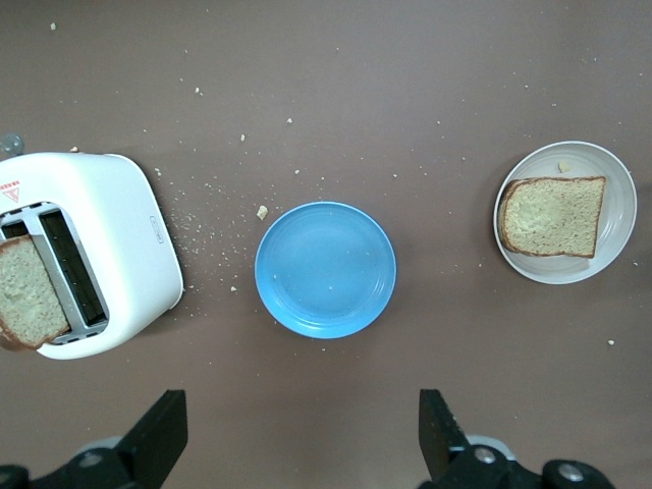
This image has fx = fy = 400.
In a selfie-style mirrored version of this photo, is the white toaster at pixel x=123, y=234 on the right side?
yes
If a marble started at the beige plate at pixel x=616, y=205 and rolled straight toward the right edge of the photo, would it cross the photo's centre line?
no
